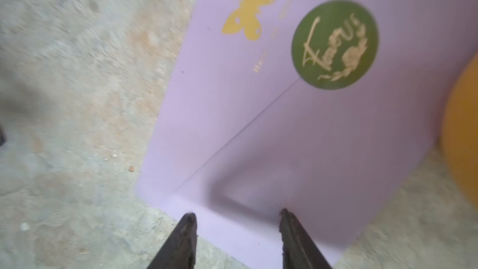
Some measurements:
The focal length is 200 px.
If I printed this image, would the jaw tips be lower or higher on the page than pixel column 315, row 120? In the image, the jaw tips appear lower than pixel column 315, row 120.
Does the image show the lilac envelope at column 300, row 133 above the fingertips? Yes.
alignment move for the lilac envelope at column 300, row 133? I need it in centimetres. The sideways and vertical offset from the gripper's axis to the lilac envelope at column 300, row 133 is 2.8 centimeters right and 3.6 centimeters up.
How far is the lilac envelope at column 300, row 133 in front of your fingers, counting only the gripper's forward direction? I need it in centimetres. Looking down the gripper's axis, the fingertips are behind the lilac envelope at column 300, row 133 by 1.5 centimeters.
